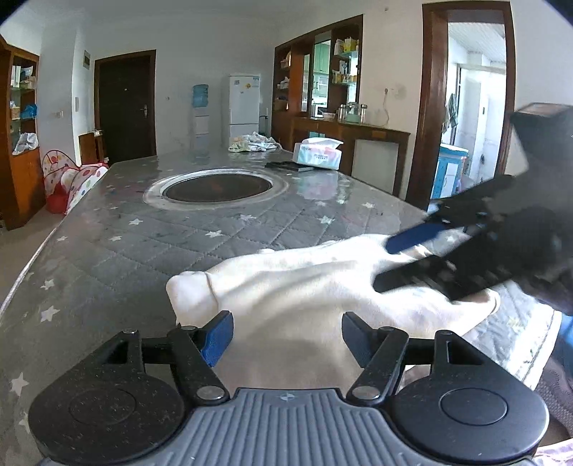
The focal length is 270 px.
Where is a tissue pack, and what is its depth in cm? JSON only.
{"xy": [317, 152], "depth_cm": 67.9}
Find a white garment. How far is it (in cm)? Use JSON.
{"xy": [286, 283], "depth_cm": 21.6}
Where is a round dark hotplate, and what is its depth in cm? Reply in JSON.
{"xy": [216, 186], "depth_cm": 54.3}
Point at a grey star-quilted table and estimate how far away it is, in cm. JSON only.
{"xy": [125, 244], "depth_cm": 30.7}
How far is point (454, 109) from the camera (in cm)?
272.0
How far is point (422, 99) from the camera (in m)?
1.739
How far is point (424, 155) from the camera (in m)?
1.972
